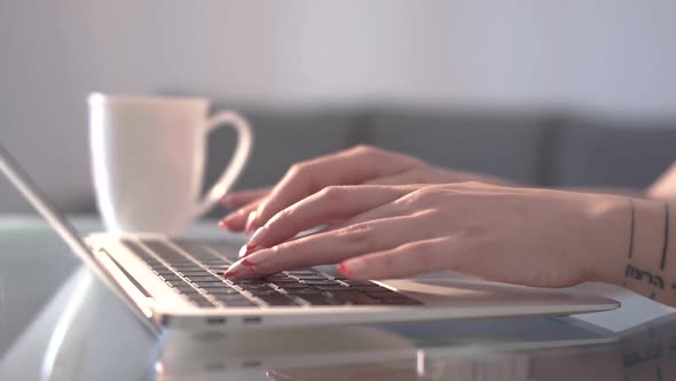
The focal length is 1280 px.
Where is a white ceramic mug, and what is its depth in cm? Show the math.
Location: (157, 160)
Opposite edges: (93, 173), (252, 140)
Span in the image = sqrt((252 - 93)^2 + (173 - 140)^2) = 162 px
True span ≈ 11.7 cm
Depth = focal length * true span / span in the image = 1280 * 11.7 / 162 = 92.4 cm
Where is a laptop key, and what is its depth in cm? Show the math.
Location: (400, 301)
Opposite edges: (379, 300), (422, 302)
Span in the image = sqrt((422 - 379)^2 + (302 - 300)^2) = 43 px
True span ≈ 2.1 cm
Depth = focal length * true span / span in the image = 1280 * 2.1 / 43 = 62.5 cm
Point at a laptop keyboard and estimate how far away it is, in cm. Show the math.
Location: (262, 292)
Opposite edges: (123, 241), (421, 303)
Span in the image = sqrt((421 - 123)^2 + (303 - 241)^2) = 304 px
True span ≈ 15.7 cm
Depth = focal length * true span / span in the image = 1280 * 15.7 / 304 = 66.1 cm
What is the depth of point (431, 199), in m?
0.685
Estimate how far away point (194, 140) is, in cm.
94.4
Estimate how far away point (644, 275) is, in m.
0.687
